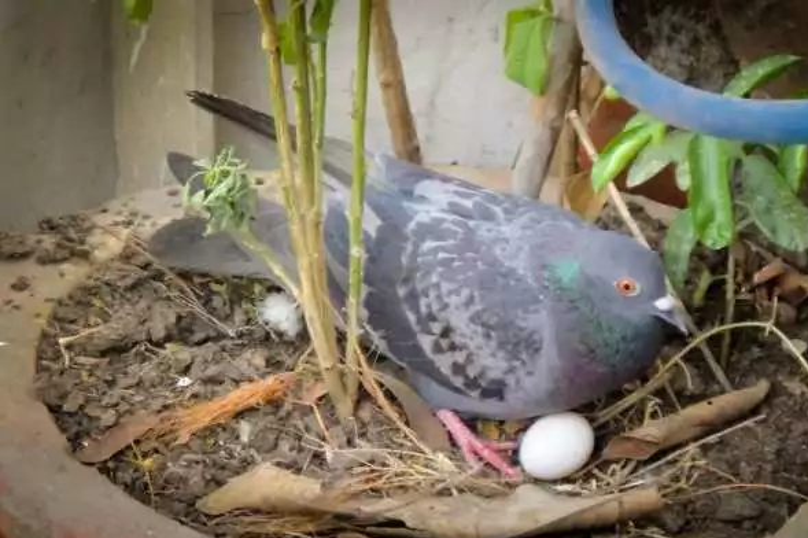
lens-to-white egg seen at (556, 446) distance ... 39 inches
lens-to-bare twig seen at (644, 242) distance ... 43 inches
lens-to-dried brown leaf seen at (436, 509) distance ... 37 inches
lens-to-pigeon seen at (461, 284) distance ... 40 inches
